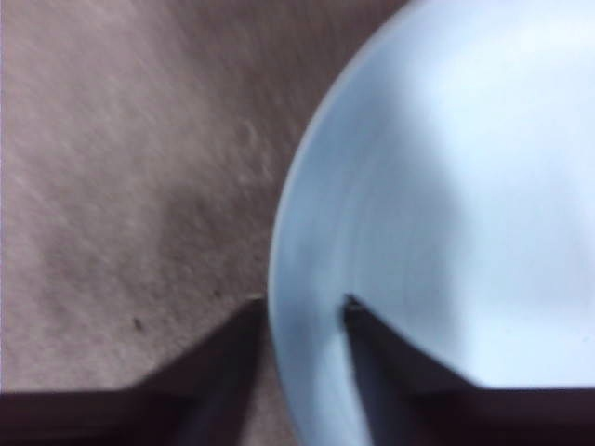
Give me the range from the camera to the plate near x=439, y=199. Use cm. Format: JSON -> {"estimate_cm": 14.2}
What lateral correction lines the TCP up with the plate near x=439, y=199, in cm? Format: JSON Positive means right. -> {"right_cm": 4.5}
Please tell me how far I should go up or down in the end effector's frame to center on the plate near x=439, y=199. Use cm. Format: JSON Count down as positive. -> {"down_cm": -3.0}
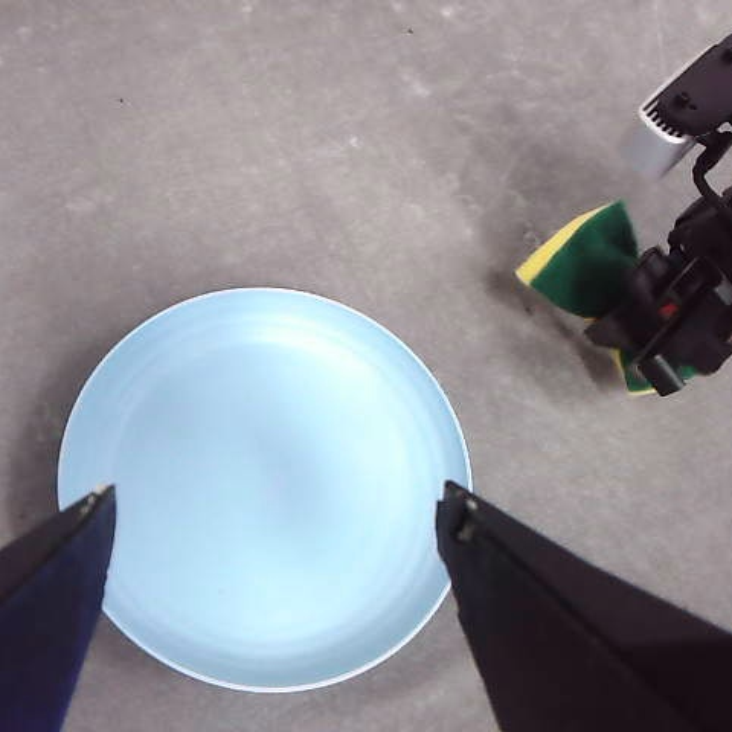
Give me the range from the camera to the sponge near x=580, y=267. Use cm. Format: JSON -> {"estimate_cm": 38.1}
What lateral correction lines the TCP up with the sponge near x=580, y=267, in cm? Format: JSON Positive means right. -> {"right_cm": 16.5}
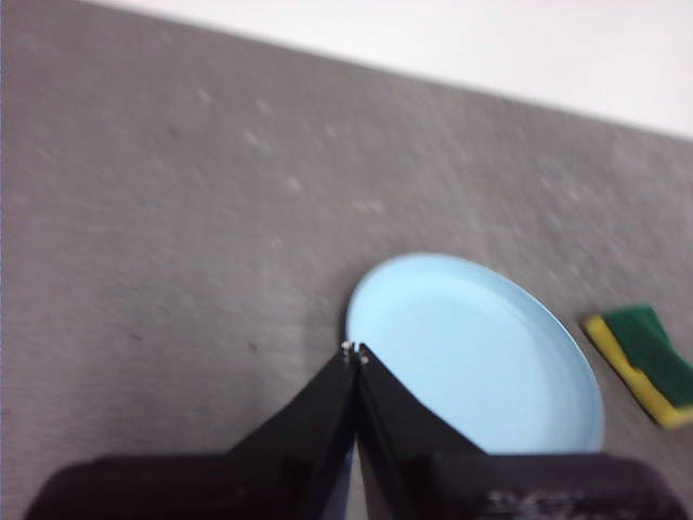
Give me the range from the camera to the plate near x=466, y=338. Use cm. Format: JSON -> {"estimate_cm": 39.9}
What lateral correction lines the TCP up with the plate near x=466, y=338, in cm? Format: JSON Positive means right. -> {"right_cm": 9.0}
